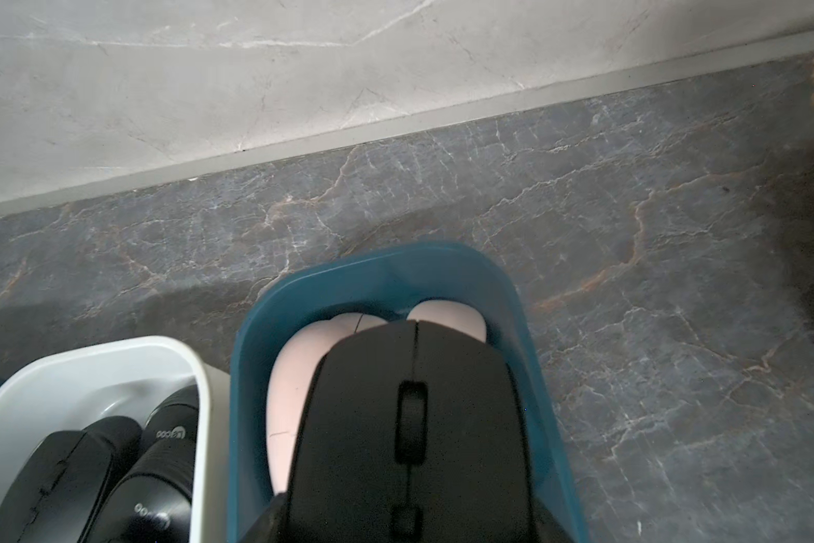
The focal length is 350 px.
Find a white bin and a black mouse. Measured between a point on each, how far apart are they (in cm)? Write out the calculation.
White bin: at (90, 383), depth ≈ 24.3 cm
Black mouse: at (73, 470), depth ≈ 20.6 cm
Gap in the image plane ≈ 4.7 cm
Depth gap = 24.3 - 20.6 = 3.7 cm
Distance = √(gap in the image plane² + depth gap²) = √(4.7² + 3.7²) = 6.0 cm
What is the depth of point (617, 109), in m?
0.285
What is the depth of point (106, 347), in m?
0.216
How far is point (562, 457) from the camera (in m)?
0.157
